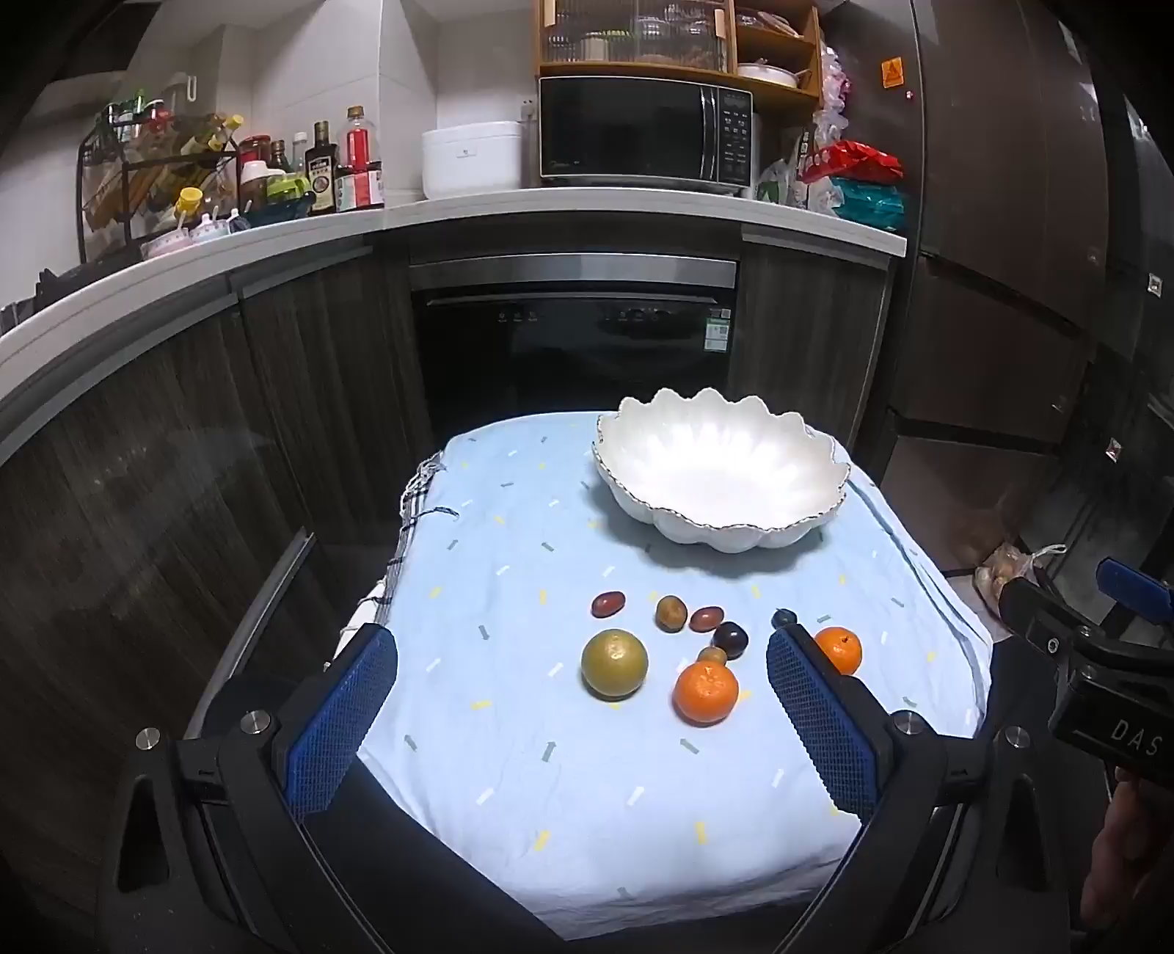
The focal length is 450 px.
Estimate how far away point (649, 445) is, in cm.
55.0
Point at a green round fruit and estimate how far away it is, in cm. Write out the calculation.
Location: (615, 665)
Opposite edges: (580, 665), (648, 665)
Apparent span = 648 - 580 = 68 px
True span: about 4.7 cm
Distance = focal length * true span / apparent span = 450 * 4.7 / 68 = 31.1 cm
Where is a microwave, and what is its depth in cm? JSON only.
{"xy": [646, 136], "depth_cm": 67.9}
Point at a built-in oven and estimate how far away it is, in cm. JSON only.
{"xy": [573, 346], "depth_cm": 78.6}
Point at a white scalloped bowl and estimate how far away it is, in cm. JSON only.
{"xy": [716, 481], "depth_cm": 51.8}
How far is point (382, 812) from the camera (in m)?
0.21
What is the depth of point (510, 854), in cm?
20.8
